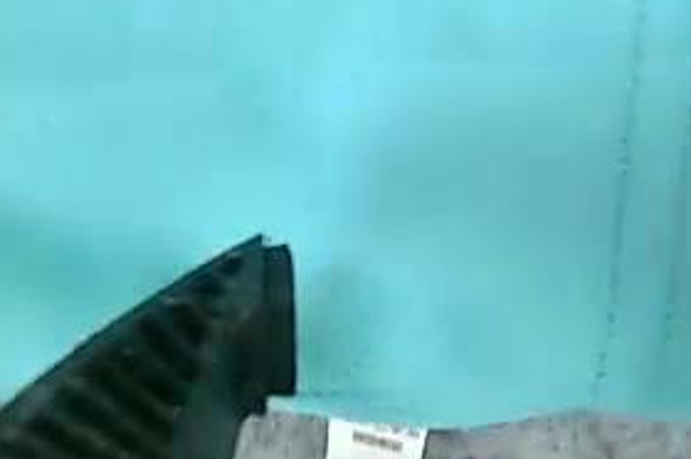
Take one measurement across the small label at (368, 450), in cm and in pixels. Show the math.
Actual size ≈ 1.4 cm
Edges: (326, 445), (422, 457)
Apparent size = √((422 - 326)² + (457 - 445)²) = 97 px
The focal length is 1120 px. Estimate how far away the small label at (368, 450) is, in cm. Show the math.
Depth = focal length · actual size / apparent size = 1120 · 1.4 / 97 = 16.2 cm
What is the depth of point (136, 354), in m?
0.110
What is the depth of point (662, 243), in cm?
15.6
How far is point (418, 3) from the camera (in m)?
0.146
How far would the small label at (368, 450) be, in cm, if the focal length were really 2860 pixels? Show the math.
Depth = focal length · actual size / apparent size = 2860 · 1.4 / 97 = 41.3 cm
